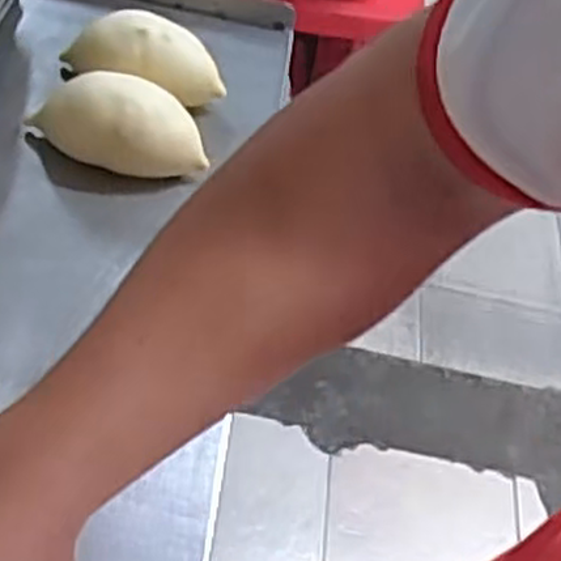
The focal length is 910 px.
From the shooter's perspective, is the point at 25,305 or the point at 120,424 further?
the point at 25,305

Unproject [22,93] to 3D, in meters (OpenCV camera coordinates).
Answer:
(-0.214, -0.155, 0.727)

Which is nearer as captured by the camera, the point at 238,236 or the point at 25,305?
the point at 238,236

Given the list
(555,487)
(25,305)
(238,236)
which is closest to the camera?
(238,236)

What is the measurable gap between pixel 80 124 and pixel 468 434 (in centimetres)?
114.2

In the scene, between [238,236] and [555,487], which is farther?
[555,487]

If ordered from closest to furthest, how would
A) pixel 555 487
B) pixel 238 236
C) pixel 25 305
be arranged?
1. pixel 238 236
2. pixel 25 305
3. pixel 555 487

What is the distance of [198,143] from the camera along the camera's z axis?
26.82 inches

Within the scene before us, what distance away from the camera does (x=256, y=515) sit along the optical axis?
1.453 meters

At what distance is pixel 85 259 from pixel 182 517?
19.6 cm

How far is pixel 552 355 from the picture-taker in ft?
5.892

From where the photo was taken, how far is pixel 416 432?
5.246 ft

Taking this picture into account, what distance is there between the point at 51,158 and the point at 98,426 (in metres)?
0.354

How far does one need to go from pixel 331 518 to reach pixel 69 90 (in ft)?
3.246

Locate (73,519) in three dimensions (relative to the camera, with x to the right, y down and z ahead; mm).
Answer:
(-87, 100, 382)

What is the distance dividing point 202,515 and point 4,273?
21.1 cm

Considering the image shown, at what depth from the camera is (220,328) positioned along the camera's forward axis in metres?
0.364

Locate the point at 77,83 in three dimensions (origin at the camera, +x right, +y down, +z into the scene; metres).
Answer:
(-0.153, -0.149, 0.667)

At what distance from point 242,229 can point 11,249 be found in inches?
12.14

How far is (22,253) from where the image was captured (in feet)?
2.018

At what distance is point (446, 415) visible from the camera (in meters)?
1.639

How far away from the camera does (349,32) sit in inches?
46.91

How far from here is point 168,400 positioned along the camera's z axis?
378 millimetres
